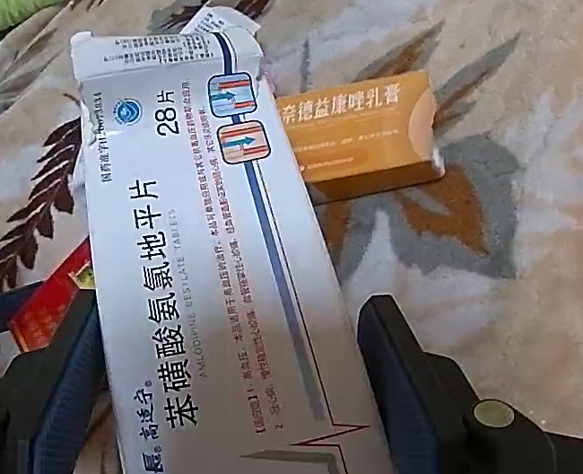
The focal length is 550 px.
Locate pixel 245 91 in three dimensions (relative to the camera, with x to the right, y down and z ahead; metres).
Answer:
(-0.011, -0.036, 0.134)

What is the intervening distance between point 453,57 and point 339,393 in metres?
0.181

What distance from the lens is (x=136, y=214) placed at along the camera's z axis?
11.3cm

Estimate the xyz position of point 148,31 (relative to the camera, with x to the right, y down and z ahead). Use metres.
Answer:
(-0.106, -0.152, 0.381)

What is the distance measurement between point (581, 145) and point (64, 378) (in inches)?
6.96

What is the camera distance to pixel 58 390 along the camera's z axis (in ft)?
0.259

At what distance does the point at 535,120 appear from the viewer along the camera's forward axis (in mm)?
190

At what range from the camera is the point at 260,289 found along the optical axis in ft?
0.357

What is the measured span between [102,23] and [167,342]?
394mm

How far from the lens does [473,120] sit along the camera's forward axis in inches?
8.21

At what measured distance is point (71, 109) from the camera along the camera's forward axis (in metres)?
0.361

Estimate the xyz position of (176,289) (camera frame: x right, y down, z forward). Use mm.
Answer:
(-22, 11, 106)

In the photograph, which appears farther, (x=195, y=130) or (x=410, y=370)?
(x=195, y=130)

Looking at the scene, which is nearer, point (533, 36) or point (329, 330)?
point (329, 330)

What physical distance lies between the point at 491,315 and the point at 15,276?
259 millimetres

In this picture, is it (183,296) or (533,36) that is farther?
(533,36)

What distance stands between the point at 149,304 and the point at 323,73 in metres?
0.189

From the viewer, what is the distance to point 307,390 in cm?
10.0

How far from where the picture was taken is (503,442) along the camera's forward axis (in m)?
0.073

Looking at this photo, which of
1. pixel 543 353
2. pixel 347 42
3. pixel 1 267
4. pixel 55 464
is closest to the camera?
pixel 55 464

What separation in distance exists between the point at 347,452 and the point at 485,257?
10.6 cm

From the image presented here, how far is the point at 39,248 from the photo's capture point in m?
0.300

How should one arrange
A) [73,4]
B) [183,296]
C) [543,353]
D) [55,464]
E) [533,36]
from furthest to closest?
[73,4], [533,36], [543,353], [183,296], [55,464]
